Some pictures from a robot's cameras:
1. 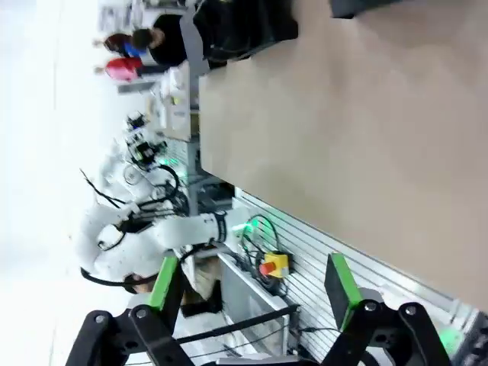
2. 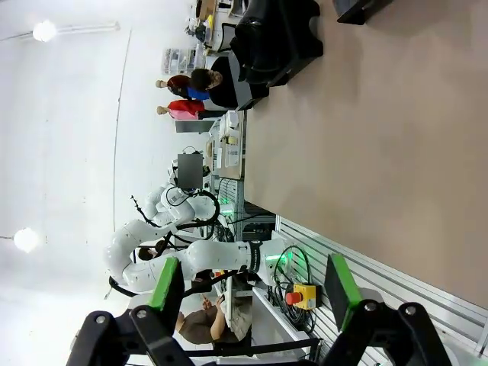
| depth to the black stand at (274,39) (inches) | 22.4 |
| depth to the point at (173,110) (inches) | 186.7 |
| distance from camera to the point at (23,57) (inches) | 151.0 |
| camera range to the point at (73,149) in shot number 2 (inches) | 173.3 |
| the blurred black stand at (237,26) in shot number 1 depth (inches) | 19.7 |
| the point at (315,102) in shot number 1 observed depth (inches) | 19.9 |
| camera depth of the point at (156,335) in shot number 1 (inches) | 3.3 |
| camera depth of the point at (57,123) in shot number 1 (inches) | 155.0 |
